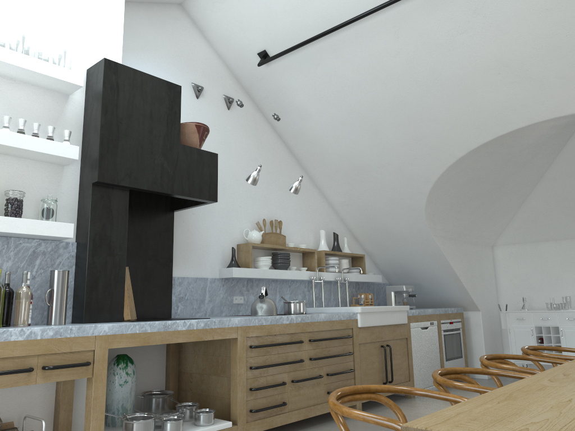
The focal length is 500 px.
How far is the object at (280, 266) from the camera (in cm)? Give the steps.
Edge pixels: (272, 266), (289, 266)
Actual span ~ 19.6 cm
Apparent span = 289 - 272 = 17 px
Depth = focal length * actual span / apparent span = 500 * 19.6 / 17 = 576.5 cm
